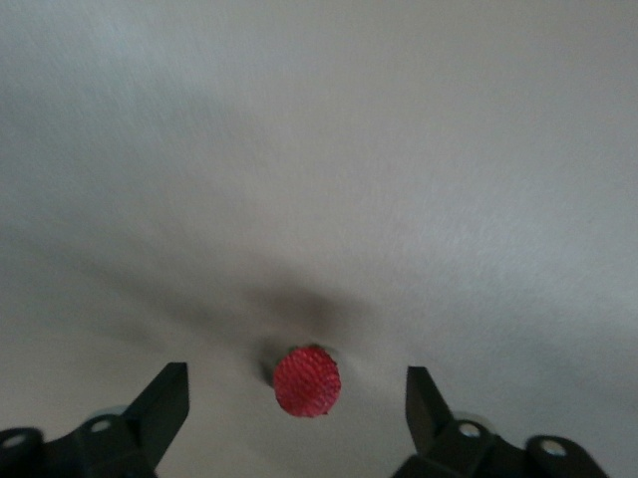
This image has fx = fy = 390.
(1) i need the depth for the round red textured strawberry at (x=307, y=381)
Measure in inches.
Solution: 6.4
